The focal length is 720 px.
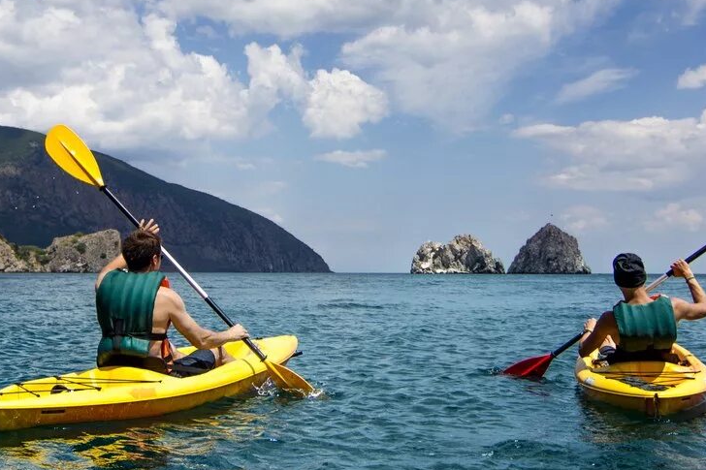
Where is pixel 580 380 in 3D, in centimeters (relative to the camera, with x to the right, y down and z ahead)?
(368, 234, 1174)

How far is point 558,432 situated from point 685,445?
152cm

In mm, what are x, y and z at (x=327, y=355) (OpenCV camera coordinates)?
(-624, 2943, 17957)

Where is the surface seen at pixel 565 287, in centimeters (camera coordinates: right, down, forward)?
(2242, 548, 7564)

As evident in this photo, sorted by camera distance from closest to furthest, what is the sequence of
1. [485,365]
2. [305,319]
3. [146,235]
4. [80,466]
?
[80,466]
[146,235]
[485,365]
[305,319]

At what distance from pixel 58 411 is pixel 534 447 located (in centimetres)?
590

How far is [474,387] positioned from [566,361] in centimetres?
456

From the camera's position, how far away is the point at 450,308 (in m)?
39.8

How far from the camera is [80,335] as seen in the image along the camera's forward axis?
22718 millimetres

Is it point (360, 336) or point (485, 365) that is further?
point (360, 336)

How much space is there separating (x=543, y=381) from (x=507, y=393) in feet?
5.55

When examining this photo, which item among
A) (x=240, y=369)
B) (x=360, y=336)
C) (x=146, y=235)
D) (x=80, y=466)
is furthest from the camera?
(x=360, y=336)

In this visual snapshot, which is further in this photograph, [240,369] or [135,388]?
[240,369]

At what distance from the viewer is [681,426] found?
32.1 feet

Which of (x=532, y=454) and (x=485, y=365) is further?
(x=485, y=365)

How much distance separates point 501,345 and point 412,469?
1325 cm

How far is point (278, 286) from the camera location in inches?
3068

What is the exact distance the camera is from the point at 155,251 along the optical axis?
392 inches

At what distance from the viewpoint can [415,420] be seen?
33.6 ft

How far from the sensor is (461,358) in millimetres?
17614

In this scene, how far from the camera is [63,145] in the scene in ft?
44.3

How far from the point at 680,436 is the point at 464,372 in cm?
612

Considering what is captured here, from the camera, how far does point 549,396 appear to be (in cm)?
1222
